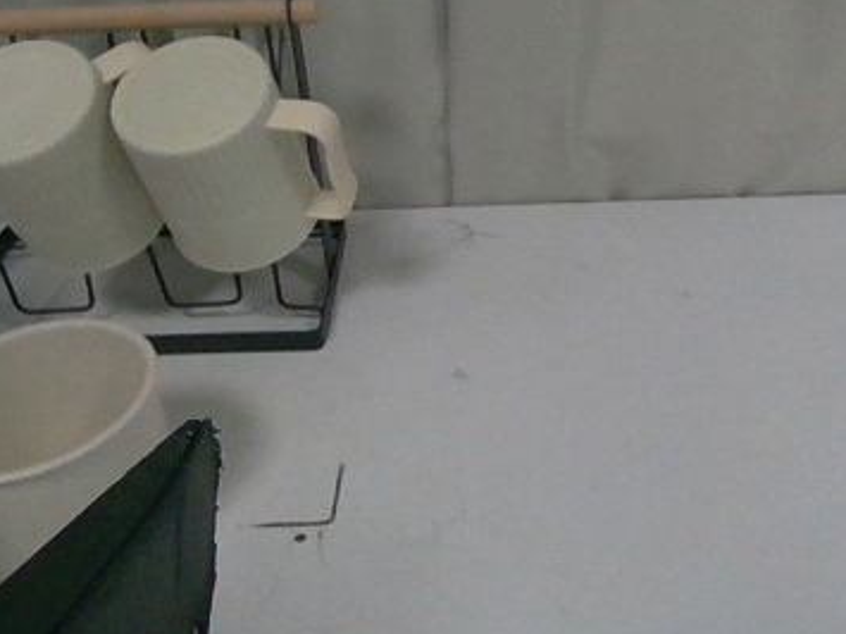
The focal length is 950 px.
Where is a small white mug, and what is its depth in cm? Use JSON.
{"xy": [206, 127], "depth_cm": 42.5}
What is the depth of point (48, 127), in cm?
42.3
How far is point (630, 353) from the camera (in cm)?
51.8
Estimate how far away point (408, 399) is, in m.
0.489
